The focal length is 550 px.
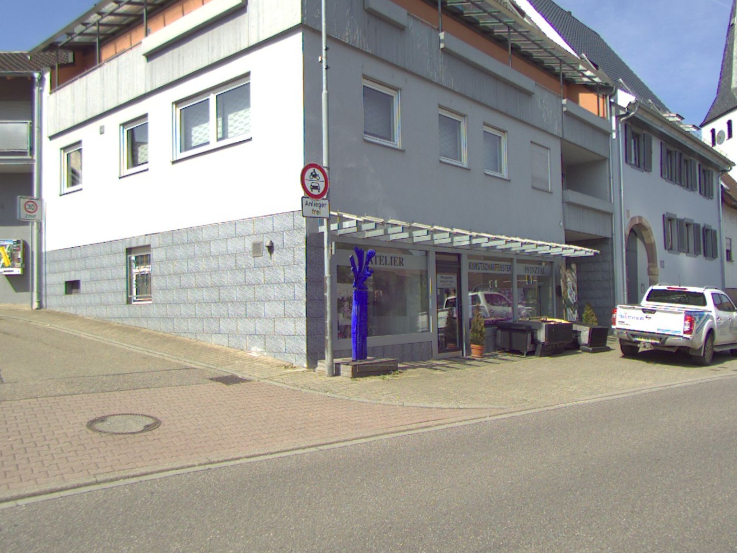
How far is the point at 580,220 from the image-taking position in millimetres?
18124

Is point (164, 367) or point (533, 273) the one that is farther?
point (533, 273)

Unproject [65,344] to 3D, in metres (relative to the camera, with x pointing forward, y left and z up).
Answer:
(9.87, 5.69, -1.22)

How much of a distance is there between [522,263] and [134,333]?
10181 millimetres

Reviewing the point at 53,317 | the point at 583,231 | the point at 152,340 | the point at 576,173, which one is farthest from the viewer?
the point at 576,173

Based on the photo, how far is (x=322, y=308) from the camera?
977 centimetres

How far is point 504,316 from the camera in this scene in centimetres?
1615

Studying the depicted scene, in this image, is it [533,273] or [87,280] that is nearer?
[87,280]

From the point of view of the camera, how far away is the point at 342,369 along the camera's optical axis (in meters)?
9.21

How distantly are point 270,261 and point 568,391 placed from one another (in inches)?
214

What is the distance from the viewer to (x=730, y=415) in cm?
723

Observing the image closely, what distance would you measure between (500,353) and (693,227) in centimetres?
1815

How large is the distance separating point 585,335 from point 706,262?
17.0 m

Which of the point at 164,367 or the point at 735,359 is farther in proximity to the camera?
the point at 735,359

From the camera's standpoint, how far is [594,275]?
20.3m

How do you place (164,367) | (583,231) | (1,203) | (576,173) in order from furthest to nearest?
1. (576,173)
2. (583,231)
3. (1,203)
4. (164,367)

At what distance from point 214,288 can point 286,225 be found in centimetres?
227

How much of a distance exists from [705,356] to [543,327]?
4019mm

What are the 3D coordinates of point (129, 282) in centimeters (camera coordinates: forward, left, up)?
(1270, 571, -13)

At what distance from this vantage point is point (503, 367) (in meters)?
11.2

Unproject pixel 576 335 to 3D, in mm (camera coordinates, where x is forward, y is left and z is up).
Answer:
(15134, -5443, -1490)

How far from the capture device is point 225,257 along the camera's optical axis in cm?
1068

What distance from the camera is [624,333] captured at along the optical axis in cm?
1377
